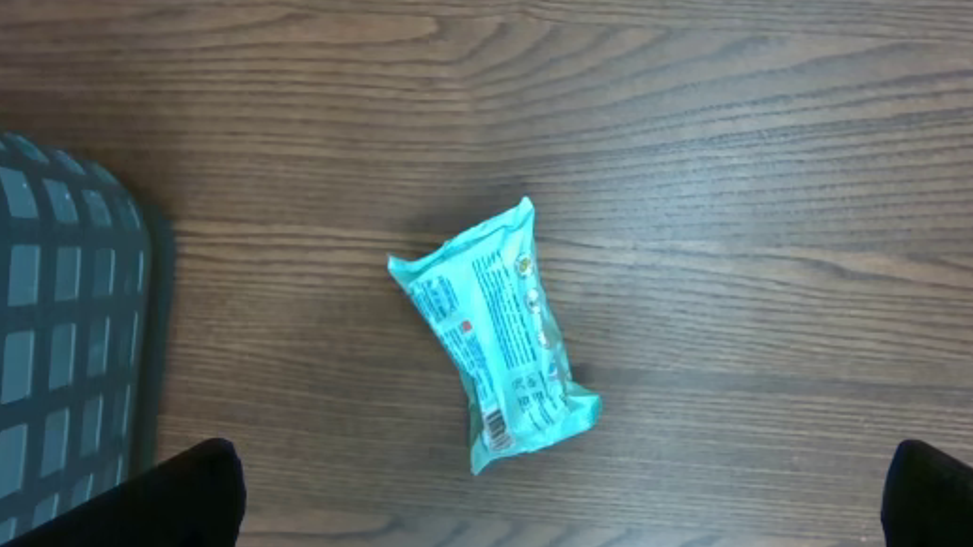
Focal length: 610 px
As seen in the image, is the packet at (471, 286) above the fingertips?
Yes.
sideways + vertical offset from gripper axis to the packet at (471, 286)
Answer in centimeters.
Left by 4.2 cm; down by 8.0 cm.
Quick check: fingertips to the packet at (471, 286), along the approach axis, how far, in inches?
8.2 in.
